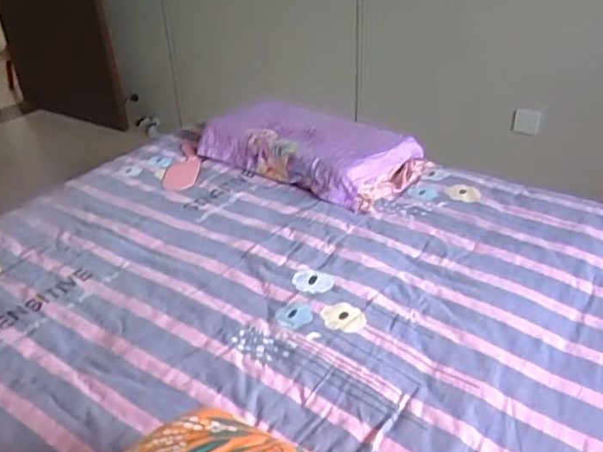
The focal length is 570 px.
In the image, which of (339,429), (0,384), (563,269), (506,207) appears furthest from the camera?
(506,207)

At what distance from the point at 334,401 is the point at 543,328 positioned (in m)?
0.419

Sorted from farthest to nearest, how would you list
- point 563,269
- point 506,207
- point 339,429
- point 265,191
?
point 265,191
point 506,207
point 563,269
point 339,429

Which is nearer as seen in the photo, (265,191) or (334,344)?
(334,344)

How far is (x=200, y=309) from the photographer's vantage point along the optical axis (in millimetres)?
1153

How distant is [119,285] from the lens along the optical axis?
121.9cm

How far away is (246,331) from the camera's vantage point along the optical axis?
1.088m

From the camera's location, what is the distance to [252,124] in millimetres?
1631

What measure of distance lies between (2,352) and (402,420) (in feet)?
2.433

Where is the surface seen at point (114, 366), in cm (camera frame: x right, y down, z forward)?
(-33.5, 25.2, 102.2)

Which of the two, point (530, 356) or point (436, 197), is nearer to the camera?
point (530, 356)

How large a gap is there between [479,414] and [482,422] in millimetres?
18

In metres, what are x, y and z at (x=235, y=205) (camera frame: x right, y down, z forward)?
(-0.167, -0.053, 1.449)

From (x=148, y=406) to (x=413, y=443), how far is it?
435mm

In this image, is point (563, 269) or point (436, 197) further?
point (436, 197)

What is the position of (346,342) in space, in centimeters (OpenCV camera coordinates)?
(8.3, 21.4, 104.8)

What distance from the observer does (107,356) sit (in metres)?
1.044

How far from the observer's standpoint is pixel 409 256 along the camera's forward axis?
4.145 ft

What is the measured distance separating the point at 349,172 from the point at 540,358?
62.2 cm

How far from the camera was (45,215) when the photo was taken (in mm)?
1434

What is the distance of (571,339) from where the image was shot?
40.52 inches

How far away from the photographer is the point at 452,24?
124.8 centimetres

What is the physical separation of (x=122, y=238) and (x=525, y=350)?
36.04 inches
